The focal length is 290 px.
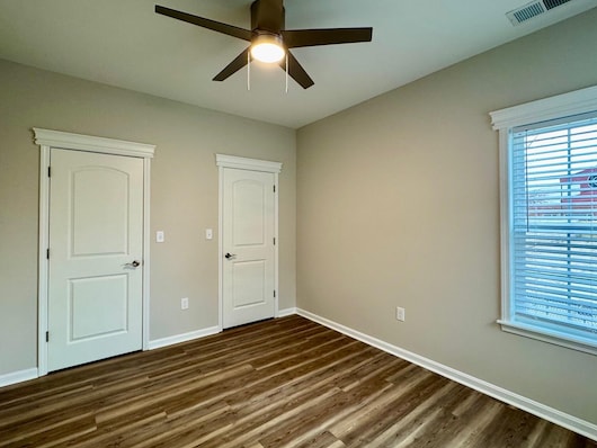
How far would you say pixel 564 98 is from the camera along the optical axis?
76.8 inches

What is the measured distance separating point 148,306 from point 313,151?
9.05ft

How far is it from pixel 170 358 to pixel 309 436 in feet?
5.59

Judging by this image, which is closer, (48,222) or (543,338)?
(543,338)

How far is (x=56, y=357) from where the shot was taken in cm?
270

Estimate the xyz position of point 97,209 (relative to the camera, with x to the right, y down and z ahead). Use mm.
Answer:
(-1954, -142, 2850)

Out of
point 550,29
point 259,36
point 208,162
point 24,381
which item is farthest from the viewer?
point 208,162

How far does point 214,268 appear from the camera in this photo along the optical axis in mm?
3614

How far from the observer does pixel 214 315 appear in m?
3.61

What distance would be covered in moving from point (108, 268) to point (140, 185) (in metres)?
0.89

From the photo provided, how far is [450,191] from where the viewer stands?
2586 millimetres

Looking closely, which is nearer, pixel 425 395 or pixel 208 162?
pixel 425 395

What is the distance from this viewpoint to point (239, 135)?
3.76 meters

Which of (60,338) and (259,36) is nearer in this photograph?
(259,36)

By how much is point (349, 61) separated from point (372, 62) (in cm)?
20

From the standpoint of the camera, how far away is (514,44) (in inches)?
86.0

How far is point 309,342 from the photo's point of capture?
3.33 metres

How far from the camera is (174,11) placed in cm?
148

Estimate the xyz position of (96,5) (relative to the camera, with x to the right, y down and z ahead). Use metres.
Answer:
(-1.29, -1.40, 1.84)

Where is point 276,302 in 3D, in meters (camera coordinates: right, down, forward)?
(-0.31, 1.09, 4.16)

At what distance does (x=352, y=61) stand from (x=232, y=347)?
3.05m

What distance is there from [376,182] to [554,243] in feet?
5.20

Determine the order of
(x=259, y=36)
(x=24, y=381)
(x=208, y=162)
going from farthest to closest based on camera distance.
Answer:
(x=208, y=162)
(x=24, y=381)
(x=259, y=36)
